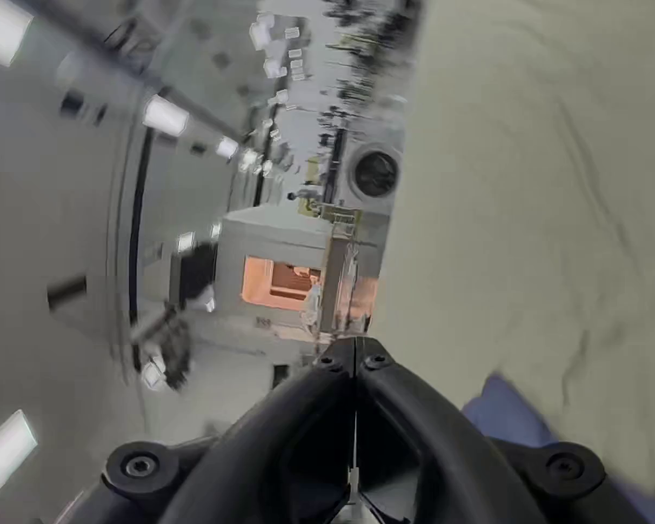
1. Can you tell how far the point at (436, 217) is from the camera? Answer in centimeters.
The camera is separated from the point at (436, 217) by 72.5 cm.
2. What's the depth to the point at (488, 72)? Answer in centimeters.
The image puts the point at (488, 72) at a depth of 49.4 cm.
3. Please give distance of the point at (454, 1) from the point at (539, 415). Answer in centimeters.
Measured in 3D, the distance from the point at (454, 1) to the point at (539, 415) is 109.2 cm.
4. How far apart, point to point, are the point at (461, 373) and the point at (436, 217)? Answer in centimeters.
The distance from the point at (461, 373) to the point at (436, 217) is 38.8 cm.
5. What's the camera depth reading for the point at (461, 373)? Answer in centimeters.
Relative to the camera, the point at (461, 373) sits at a depth of 50.6 cm.
